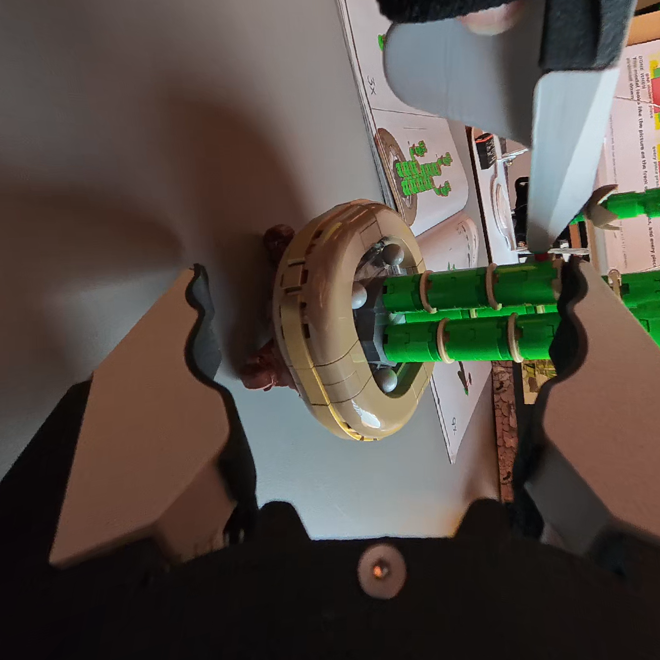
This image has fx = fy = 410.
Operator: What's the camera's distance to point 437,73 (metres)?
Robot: 0.096 metres.
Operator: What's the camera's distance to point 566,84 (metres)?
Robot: 0.074 metres.
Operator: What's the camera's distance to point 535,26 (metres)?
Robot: 0.077 metres.
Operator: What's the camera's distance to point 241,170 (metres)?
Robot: 0.178 metres.
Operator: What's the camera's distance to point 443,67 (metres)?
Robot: 0.094 metres.
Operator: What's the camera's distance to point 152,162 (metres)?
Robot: 0.148 metres.
